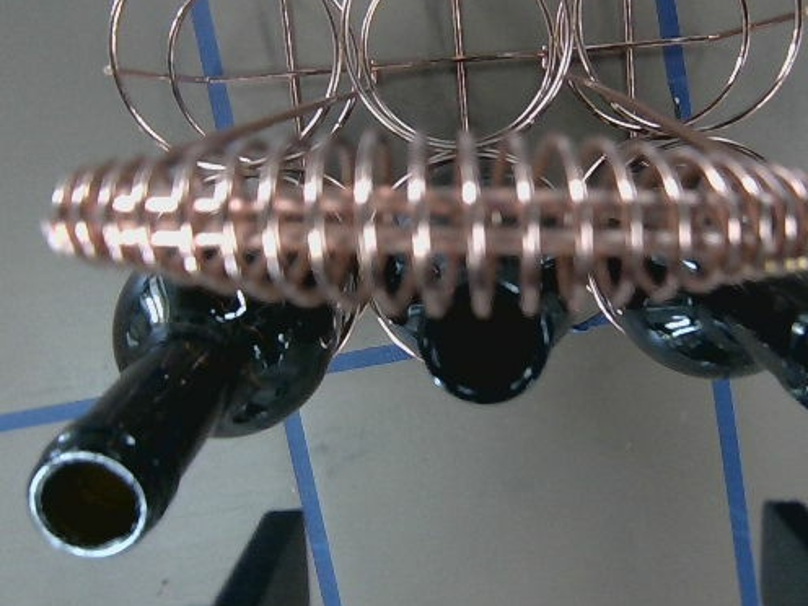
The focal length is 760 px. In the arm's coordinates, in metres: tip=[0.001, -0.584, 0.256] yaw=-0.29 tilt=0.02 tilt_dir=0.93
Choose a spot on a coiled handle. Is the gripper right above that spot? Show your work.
Coiled handle: pixel (439, 220)
Spot straight below the gripper: (495, 317)
Offset right in the image ≈ -0.017 m
Offset up in the image ≈ 0.065 m
Image right, in the arm's axes = (cos(yaw), sin(yaw)) = (cos(-0.29), sin(-0.29)) = (0.958, -0.286)
Image up, in the arm's axes = (-sin(yaw), cos(yaw)) = (0.286, 0.958)
Move = offset right * image right + offset up * image up = -0.017 * (0.958, -0.286) + 0.065 * (0.286, 0.958) = (0.002, 0.067) m
Goal = tip + move = (0.001, -0.584) + (0.002, 0.067) = (0.003, -0.517) m
Length of the move = sqrt(0.002^2 + 0.067^2) = 0.067 m
Lined up (within 0.02 m)? 0.067 >= 0.02, so no
